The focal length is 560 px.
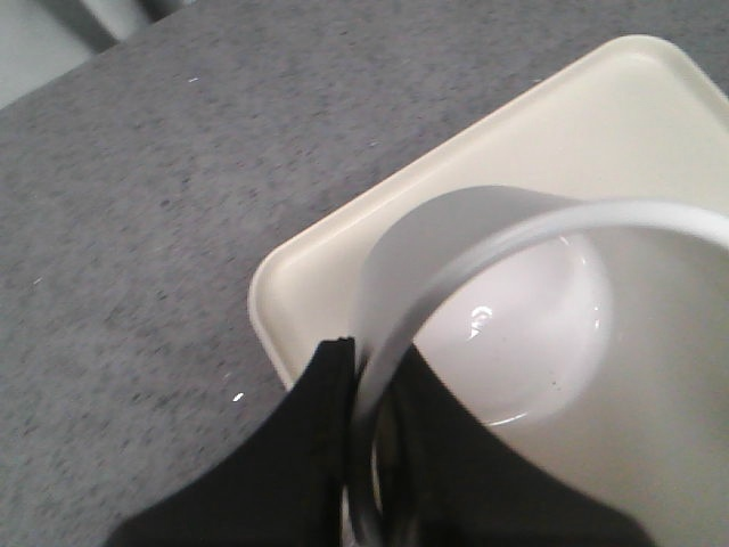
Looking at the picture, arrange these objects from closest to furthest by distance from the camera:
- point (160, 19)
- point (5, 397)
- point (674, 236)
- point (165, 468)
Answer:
point (674, 236), point (165, 468), point (5, 397), point (160, 19)

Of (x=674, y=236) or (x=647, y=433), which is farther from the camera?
(x=647, y=433)

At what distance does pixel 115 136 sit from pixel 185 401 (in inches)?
7.45

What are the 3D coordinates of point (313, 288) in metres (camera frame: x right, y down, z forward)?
(-0.031, 0.025, 0.339)

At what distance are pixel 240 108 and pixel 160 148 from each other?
0.06 m

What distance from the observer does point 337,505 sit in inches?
3.09

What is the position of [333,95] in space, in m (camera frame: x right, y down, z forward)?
(-0.022, -0.104, 0.382)

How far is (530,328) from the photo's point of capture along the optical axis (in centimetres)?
19.2

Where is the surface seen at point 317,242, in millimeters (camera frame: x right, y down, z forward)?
(-30, -4, 346)

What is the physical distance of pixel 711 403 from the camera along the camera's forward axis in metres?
0.15

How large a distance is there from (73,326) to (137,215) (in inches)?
3.10

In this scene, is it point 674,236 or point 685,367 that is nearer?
point 674,236

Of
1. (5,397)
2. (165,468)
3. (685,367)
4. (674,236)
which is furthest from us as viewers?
(5,397)

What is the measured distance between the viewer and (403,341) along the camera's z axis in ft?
0.33

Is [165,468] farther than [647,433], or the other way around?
[165,468]

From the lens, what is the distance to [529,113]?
14.11 inches

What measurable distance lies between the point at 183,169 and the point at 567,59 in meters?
0.27

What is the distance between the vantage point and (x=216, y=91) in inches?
15.41

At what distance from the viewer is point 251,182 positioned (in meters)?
0.37

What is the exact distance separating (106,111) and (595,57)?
331 mm

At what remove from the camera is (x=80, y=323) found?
0.35 metres

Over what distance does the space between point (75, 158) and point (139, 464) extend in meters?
0.21

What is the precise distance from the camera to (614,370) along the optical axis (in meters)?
0.18
